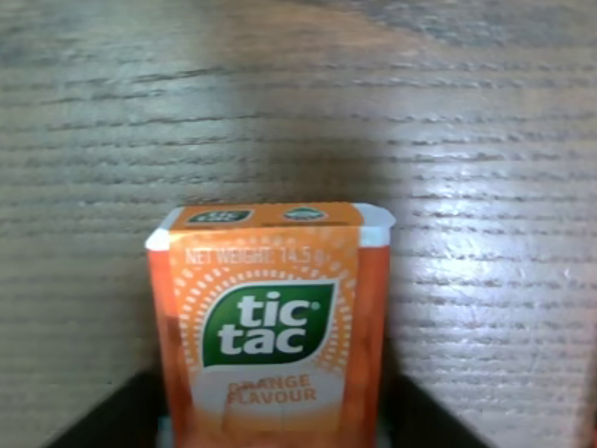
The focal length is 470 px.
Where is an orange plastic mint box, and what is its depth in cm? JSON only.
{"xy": [268, 270], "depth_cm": 7.5}
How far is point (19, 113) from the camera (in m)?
0.081
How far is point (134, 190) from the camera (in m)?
0.085
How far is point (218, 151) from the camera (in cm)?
8.2
